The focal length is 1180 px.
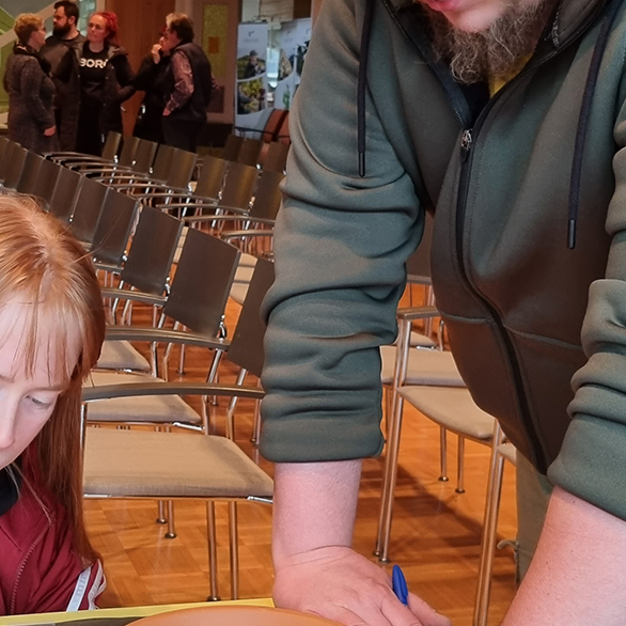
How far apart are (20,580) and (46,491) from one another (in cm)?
12

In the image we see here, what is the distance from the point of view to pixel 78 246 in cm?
154

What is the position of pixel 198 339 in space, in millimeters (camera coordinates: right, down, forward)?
(-288, 65, 2945)

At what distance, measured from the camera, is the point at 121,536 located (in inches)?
132

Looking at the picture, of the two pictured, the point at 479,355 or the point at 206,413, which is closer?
the point at 479,355

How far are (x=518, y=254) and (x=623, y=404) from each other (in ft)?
0.83

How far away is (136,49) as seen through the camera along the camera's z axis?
12.7 metres

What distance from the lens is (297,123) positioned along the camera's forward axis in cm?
130

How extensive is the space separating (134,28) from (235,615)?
39.9 feet

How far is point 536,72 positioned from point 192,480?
1626 millimetres

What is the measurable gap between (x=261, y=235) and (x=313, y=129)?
11.9 ft

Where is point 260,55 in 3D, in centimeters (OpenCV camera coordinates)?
(-57, -276, 1249)

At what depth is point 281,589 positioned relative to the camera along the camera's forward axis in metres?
1.19

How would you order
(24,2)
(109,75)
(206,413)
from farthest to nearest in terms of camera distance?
(24,2), (109,75), (206,413)

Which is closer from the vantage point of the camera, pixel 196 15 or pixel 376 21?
pixel 376 21

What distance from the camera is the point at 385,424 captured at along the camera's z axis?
4.10 metres

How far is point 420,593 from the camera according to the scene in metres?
3.03

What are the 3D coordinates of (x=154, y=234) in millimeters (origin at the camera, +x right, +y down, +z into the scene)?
(-547, -271, 4033)

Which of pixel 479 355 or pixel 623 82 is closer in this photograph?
pixel 623 82

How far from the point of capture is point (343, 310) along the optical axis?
48.8 inches

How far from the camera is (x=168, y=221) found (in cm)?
394

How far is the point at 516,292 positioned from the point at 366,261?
0.65 ft

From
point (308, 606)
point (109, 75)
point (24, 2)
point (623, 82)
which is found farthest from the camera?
point (24, 2)
